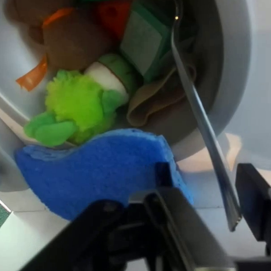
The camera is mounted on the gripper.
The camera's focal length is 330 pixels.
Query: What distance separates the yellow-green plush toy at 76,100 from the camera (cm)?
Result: 19.4
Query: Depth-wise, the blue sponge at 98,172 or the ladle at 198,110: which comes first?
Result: ladle
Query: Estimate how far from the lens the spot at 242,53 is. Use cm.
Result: 12.4
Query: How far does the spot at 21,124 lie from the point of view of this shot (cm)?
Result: 21.5
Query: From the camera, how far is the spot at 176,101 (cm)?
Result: 18.5
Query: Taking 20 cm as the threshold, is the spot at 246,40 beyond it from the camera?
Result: No.
